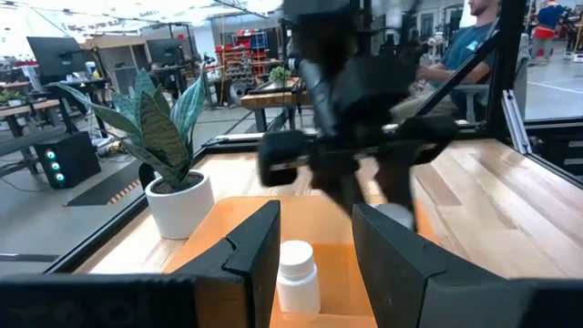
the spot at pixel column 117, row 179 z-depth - 324.1 centimeters
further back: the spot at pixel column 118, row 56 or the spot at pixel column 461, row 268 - The spot at pixel column 118, row 56
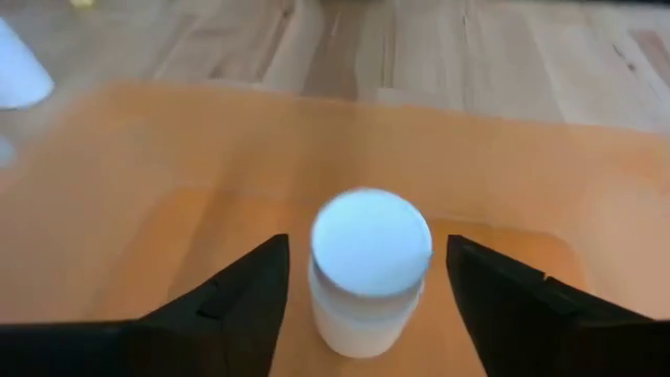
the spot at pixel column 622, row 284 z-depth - 16.0 centimeters
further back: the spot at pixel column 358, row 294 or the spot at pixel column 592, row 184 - The spot at pixel column 592, row 184
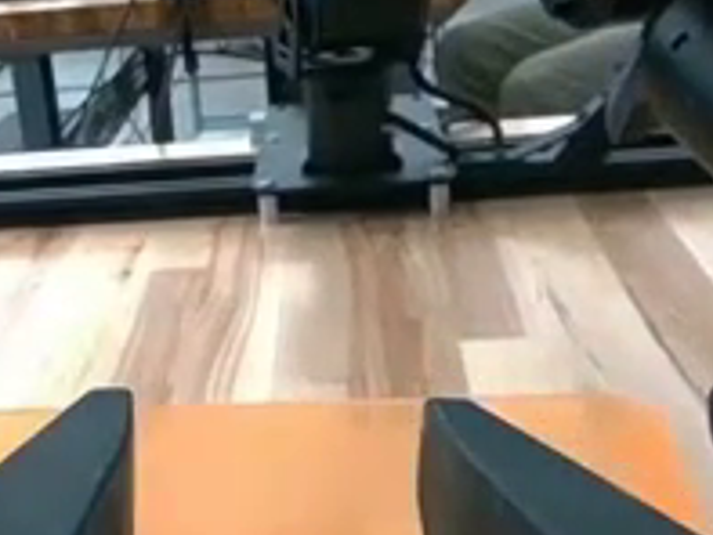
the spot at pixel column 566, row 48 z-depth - 173.2 centimeters
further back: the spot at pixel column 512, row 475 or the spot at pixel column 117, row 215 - The spot at pixel column 117, row 215
